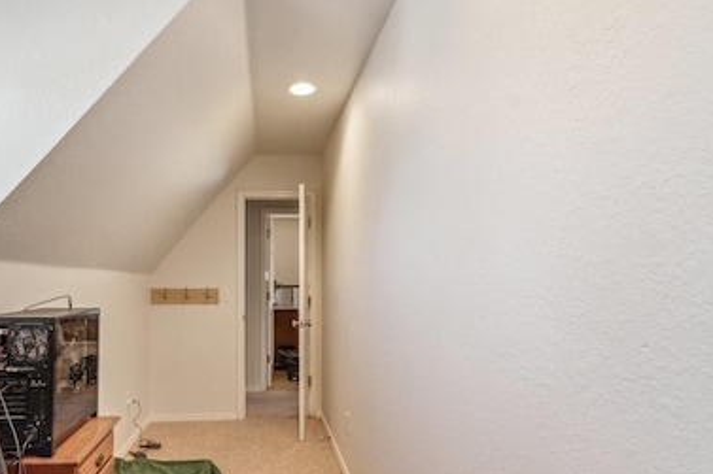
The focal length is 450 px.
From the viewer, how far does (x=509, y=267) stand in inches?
42.5

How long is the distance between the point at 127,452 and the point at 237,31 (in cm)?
298

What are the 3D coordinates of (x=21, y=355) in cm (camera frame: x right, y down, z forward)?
(-121, 43, 142)

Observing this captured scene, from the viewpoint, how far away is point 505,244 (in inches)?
43.5

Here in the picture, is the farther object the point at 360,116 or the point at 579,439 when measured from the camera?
the point at 360,116

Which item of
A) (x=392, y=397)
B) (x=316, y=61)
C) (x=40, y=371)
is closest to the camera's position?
(x=40, y=371)

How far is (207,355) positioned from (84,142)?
274 centimetres

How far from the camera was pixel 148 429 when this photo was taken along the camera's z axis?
355 centimetres

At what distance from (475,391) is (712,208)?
728mm

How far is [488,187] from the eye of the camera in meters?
1.20

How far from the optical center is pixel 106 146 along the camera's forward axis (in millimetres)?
1852

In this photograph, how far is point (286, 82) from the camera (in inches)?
113

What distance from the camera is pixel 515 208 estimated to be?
1075 millimetres

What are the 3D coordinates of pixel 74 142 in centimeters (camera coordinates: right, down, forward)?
(-112, -37, 166)

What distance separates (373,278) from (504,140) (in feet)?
4.22

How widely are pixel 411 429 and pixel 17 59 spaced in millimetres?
2041

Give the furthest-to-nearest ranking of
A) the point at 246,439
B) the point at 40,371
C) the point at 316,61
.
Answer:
the point at 246,439, the point at 316,61, the point at 40,371

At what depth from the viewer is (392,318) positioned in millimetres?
1968

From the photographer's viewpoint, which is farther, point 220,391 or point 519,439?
point 220,391

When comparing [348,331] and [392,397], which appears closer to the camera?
[392,397]

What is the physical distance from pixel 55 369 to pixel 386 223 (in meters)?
1.48

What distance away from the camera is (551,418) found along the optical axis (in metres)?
0.90

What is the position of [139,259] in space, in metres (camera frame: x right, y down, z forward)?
(-1.75, 0.19, 3.34)
